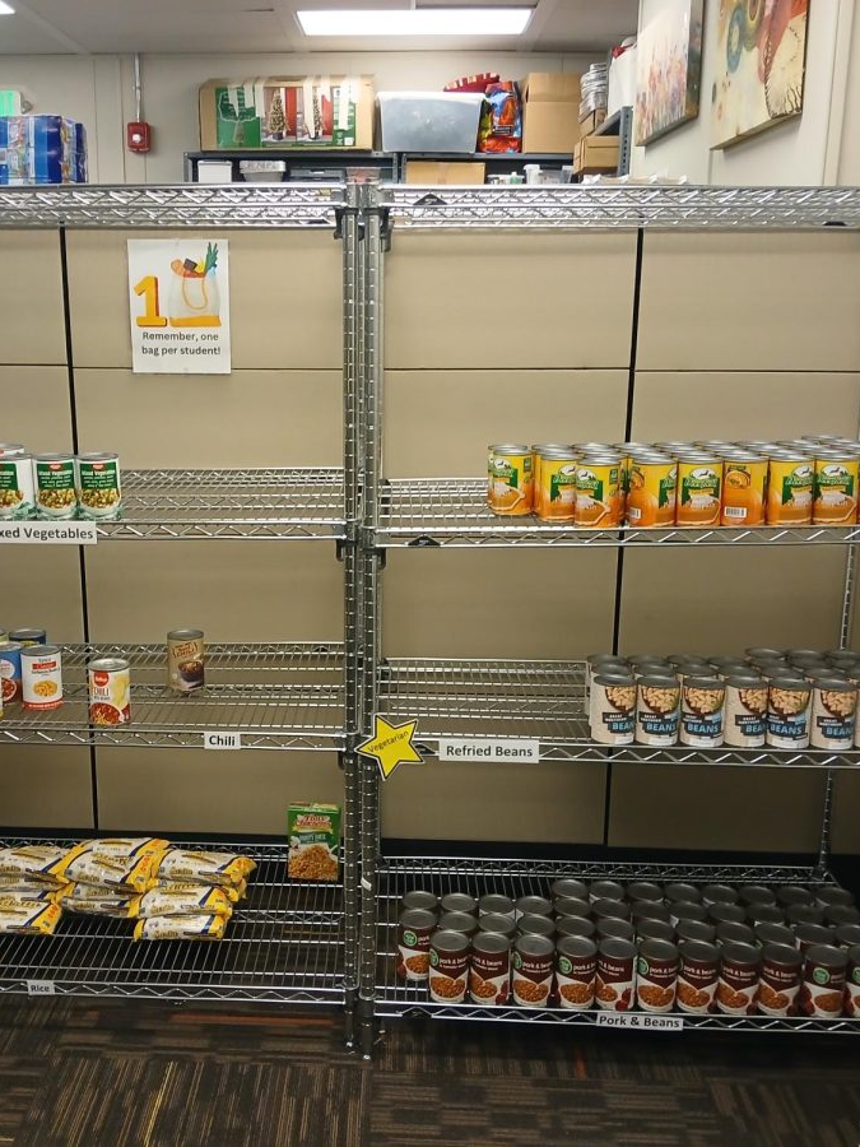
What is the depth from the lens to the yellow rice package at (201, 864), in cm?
256.6
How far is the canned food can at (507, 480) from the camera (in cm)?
205.5
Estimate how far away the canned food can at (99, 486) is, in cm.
211.9
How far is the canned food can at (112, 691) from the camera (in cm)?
217.4
